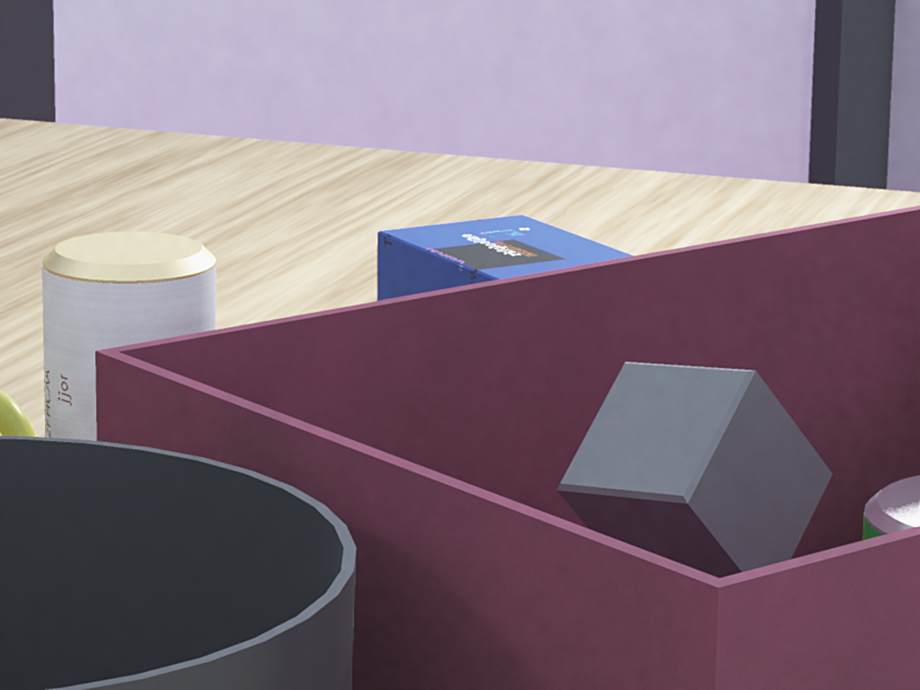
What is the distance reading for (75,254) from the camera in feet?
3.239

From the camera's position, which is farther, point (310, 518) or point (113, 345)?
point (113, 345)

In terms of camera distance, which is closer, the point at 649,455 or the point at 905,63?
the point at 649,455

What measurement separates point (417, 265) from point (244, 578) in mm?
427

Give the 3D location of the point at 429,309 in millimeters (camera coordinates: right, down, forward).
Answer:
(-10, -11, 1002)

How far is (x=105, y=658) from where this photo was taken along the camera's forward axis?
0.871 m

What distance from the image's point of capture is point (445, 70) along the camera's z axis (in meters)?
4.324

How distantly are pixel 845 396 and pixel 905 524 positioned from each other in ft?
0.279

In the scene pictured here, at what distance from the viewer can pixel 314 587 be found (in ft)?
2.660

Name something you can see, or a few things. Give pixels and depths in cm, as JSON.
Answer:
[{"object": "block", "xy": [696, 469], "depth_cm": 90.4}]

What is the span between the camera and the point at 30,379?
1355mm

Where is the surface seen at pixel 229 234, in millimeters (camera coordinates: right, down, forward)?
(-115, -55, 1623)

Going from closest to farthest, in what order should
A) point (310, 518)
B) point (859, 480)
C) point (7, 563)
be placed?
point (310, 518) < point (7, 563) < point (859, 480)

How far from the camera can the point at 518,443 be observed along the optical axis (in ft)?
3.402

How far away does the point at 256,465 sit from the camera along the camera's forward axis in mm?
876

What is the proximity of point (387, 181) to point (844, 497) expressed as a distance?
25.73 inches

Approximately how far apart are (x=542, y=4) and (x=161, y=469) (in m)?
3.392

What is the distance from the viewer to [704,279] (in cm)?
107.4
